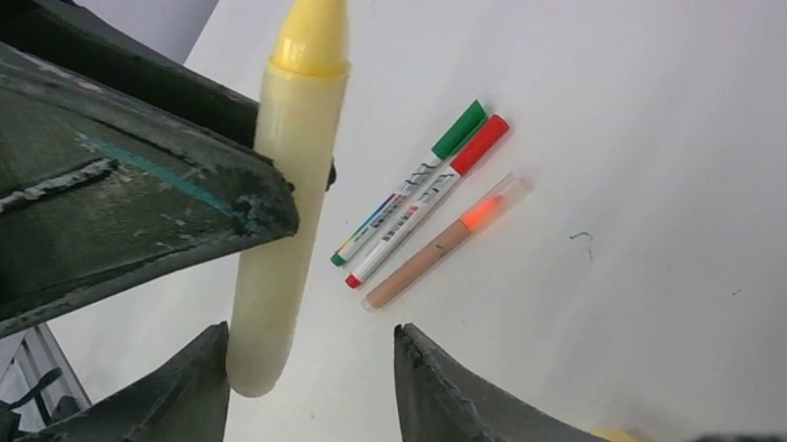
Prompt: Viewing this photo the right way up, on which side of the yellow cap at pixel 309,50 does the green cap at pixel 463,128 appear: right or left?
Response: Right

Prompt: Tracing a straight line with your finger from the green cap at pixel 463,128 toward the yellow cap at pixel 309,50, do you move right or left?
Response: Left

